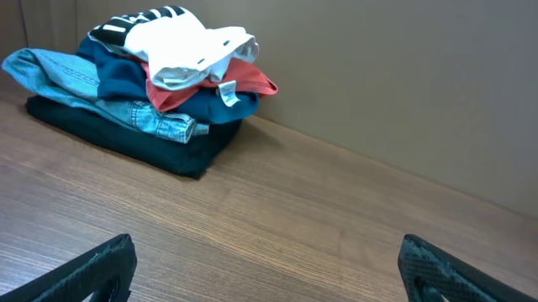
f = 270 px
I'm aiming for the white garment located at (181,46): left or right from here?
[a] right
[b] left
[b]
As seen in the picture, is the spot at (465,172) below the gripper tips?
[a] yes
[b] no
[b]
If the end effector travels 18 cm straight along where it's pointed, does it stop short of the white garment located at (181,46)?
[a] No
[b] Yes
[b]
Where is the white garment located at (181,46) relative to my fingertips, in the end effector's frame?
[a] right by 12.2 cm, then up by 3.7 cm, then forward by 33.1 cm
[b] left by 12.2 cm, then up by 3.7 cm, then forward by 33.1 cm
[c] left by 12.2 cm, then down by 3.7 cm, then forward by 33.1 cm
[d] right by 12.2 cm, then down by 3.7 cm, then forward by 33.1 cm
[b]
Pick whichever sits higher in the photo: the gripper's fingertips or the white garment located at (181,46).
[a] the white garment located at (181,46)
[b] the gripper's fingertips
[a]
